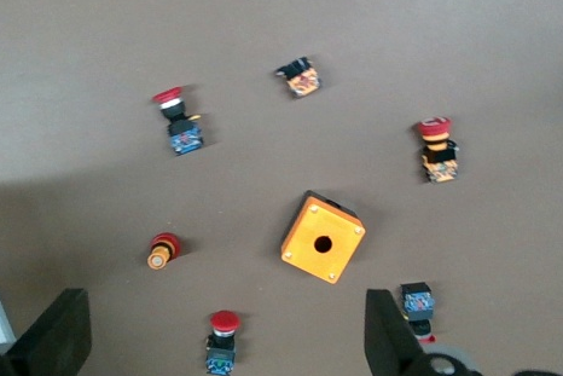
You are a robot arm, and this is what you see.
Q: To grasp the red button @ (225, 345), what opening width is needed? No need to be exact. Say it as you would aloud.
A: thirty-nine millimetres
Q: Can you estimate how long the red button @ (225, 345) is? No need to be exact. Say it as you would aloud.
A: eighty-five millimetres
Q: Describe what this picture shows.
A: Several small electrical parts, many with red caps, lie scattered on a plain grey surface around a larger two-tone housing, with dark gripper fingers at the bottom edge.
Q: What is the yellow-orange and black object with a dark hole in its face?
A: An empty push-button enclosure
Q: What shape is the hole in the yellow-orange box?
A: Round
